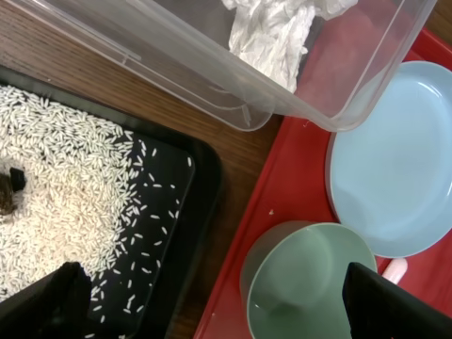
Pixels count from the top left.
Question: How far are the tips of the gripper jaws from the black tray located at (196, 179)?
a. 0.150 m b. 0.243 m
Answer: a. 0.150 m

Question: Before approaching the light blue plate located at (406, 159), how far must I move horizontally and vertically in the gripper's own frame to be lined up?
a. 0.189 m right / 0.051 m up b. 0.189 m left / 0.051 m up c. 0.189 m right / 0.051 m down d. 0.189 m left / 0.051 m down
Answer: c. 0.189 m right / 0.051 m down

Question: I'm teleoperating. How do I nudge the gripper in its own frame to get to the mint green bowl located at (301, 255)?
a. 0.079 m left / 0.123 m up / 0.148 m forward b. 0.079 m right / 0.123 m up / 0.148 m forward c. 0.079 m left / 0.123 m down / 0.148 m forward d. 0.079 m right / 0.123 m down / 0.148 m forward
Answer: d. 0.079 m right / 0.123 m down / 0.148 m forward

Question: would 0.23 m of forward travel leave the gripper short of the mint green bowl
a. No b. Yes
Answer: a. No

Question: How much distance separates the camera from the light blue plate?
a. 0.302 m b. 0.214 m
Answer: a. 0.302 m

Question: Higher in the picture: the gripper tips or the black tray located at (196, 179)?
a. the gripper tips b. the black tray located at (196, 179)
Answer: b. the black tray located at (196, 179)

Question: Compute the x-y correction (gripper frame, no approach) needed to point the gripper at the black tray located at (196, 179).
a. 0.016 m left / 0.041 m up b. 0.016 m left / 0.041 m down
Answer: b. 0.016 m left / 0.041 m down

